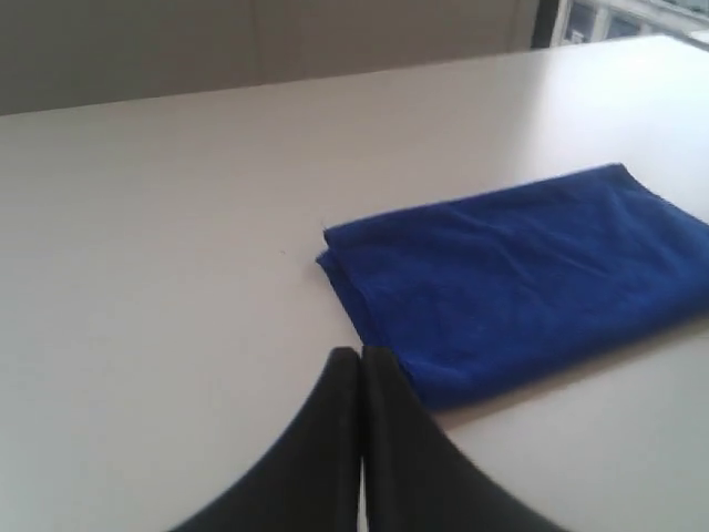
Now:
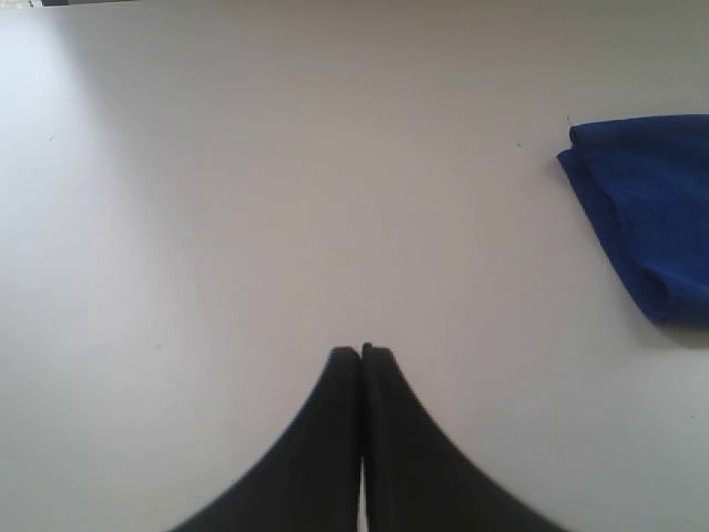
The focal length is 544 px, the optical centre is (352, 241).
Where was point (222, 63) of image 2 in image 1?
out of view
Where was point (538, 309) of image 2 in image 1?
hidden
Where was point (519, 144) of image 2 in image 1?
[282, 250]
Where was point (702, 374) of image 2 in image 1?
hidden
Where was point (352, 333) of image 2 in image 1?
[111, 502]
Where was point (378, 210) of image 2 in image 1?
[140, 345]
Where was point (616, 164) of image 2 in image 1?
[365, 261]
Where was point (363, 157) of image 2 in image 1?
[123, 287]
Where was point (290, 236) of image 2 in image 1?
[34, 397]
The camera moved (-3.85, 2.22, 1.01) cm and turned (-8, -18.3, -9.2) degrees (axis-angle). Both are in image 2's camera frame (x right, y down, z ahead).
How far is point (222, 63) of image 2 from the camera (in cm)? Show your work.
Match in image 1: out of view, so can't triangulate
Depth by eye ~ 53.0 cm
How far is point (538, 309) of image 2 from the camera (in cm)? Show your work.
Match in image 1: hidden, so can't triangulate
Depth by eye ~ 28.8 cm
